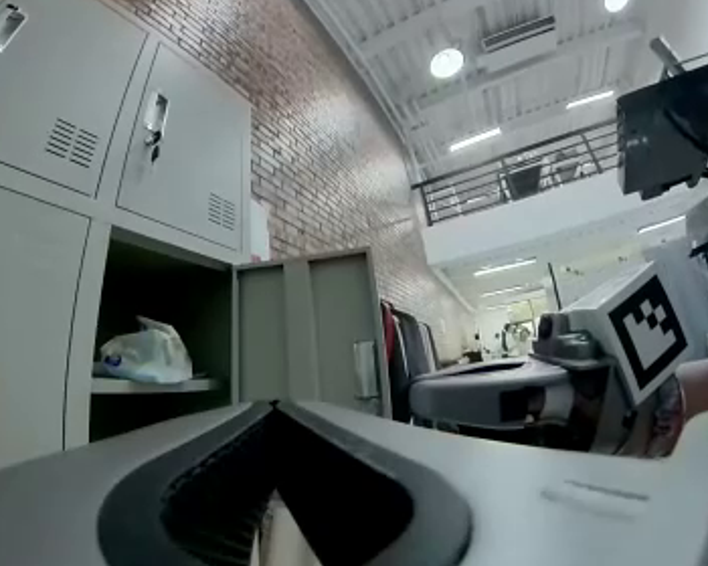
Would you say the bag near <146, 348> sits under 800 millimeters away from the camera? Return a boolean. true
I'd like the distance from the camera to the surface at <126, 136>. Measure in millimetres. 350 millimeters
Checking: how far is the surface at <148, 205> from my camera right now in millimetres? 380 millimeters
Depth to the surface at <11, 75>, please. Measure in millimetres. 176 millimeters
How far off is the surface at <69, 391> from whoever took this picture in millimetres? 237 millimeters
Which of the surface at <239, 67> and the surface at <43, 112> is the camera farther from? the surface at <239, 67>
